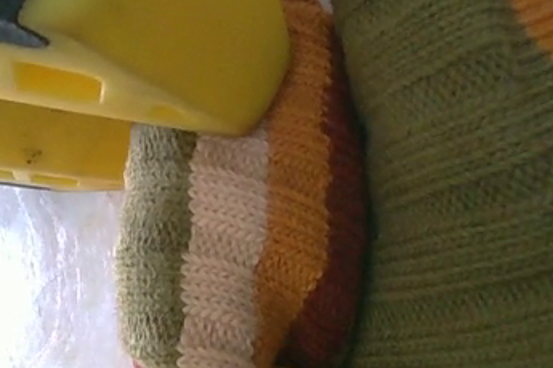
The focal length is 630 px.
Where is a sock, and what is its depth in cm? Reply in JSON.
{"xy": [241, 261], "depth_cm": 7.9}
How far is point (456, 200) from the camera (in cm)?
7.9
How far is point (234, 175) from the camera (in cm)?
8.2
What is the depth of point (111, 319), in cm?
14.0
